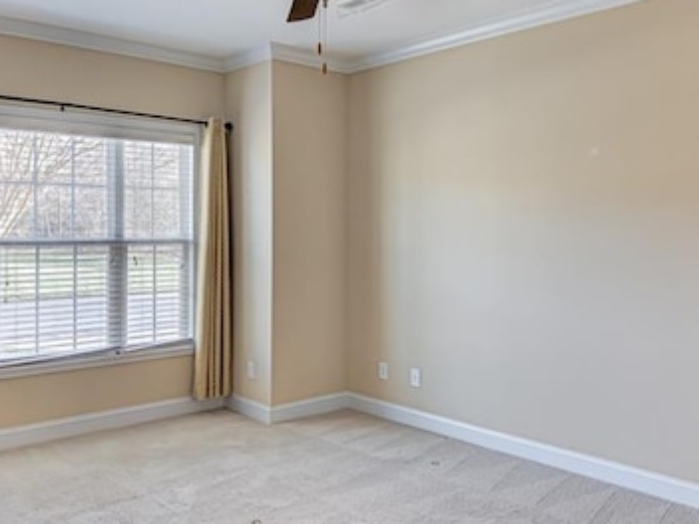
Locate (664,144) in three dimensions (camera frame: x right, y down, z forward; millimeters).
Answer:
(1594, -610, 3856)

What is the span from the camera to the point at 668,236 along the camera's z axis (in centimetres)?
387

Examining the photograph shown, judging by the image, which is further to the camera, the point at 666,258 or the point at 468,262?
the point at 468,262

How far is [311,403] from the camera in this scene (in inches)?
209

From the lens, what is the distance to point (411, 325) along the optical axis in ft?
16.7

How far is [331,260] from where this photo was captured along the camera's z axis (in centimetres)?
542

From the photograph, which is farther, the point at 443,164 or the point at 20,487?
the point at 443,164

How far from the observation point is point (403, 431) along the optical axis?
4.97 meters

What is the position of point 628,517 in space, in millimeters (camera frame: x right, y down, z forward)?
(1312, 1211, 3684)

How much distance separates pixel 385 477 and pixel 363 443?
2.00 feet

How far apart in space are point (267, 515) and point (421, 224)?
7.58ft

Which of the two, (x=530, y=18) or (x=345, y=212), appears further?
(x=345, y=212)

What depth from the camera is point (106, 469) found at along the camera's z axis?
3.98 m

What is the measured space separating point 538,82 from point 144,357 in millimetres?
3143

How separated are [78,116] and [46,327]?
139cm

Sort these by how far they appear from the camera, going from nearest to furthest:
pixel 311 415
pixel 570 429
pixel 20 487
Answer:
1. pixel 20 487
2. pixel 570 429
3. pixel 311 415

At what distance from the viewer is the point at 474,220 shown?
4715 mm

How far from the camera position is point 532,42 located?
4.35m

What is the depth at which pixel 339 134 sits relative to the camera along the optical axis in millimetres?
5422

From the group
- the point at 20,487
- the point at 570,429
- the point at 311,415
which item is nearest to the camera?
the point at 20,487

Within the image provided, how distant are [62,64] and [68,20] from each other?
333 millimetres

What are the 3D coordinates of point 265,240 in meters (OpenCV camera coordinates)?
(-0.60, -0.16, 5.03)

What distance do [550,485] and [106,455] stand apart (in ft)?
8.28
